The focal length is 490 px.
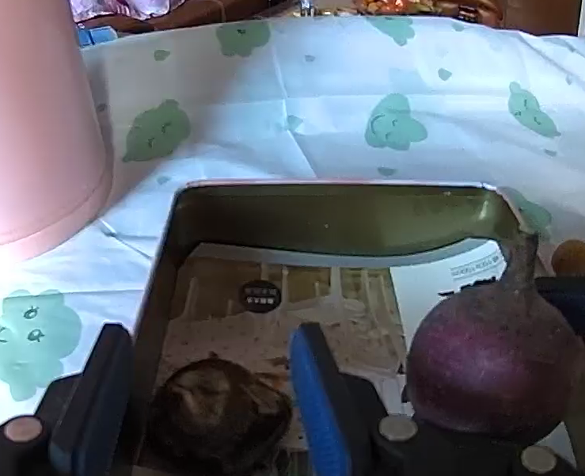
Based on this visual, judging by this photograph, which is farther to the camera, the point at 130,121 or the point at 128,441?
the point at 130,121

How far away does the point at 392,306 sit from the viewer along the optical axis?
21.3cm

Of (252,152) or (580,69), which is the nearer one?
(252,152)

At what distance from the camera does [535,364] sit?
10.5 centimetres

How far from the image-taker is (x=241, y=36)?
36.5 cm

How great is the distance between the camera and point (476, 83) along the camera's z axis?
1.291 ft

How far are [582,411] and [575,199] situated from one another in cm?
17.5

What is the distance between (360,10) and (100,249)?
207.2 centimetres

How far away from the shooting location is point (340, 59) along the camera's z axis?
1.220 feet

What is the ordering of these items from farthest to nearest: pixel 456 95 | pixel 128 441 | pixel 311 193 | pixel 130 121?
1. pixel 456 95
2. pixel 130 121
3. pixel 311 193
4. pixel 128 441

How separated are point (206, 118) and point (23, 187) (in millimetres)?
156

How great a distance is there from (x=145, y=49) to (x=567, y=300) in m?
0.339

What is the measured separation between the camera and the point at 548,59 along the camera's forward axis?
1.348 ft

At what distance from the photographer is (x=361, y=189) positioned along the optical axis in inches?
8.34

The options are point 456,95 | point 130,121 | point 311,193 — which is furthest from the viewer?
point 456,95

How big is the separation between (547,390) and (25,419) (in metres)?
0.116

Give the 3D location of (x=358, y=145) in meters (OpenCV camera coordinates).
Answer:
(0.048, -0.065, 0.337)

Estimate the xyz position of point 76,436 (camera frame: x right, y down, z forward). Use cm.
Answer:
(-3.6, 3.5, 7.3)

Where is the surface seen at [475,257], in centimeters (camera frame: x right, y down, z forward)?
(9.0, 1.0, 22.5)

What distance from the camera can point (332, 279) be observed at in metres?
0.225

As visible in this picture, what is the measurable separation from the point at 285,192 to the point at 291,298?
0.154 feet

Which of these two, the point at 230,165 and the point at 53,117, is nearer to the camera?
the point at 53,117

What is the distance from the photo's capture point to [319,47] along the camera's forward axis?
37.2 cm
